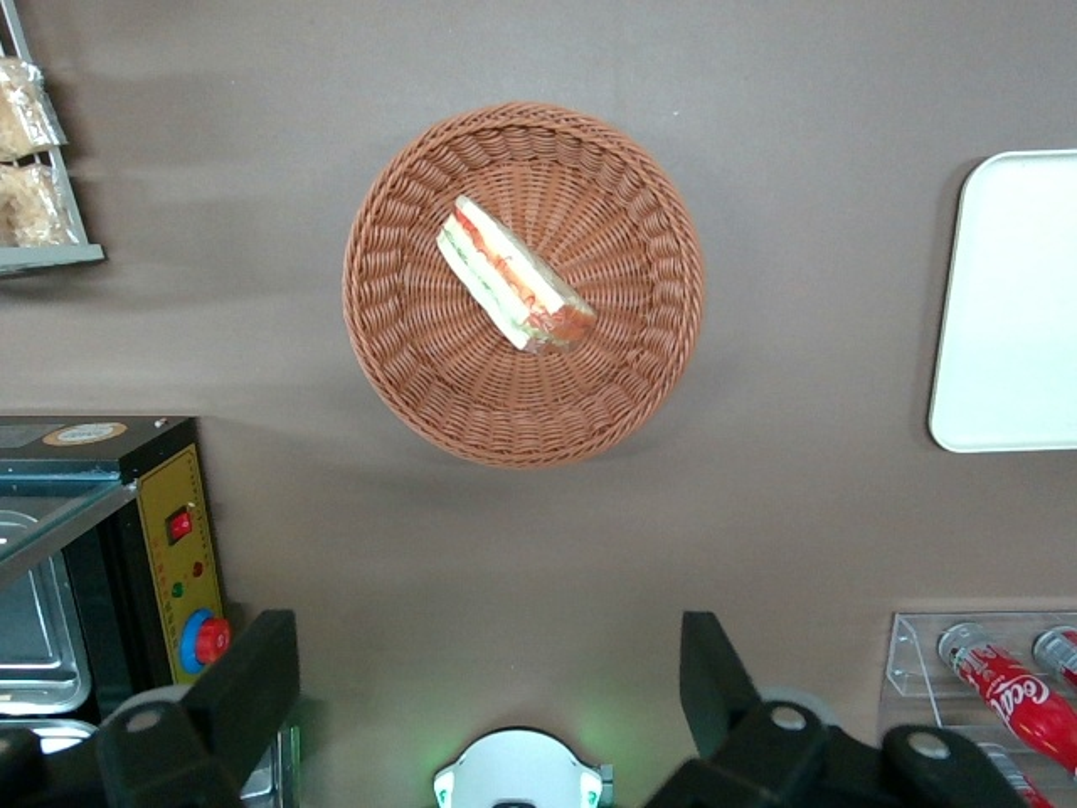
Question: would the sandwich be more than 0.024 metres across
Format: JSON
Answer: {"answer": true}

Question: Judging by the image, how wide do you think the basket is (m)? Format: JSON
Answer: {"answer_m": 0.291}

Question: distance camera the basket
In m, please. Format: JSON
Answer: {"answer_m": 0.576}

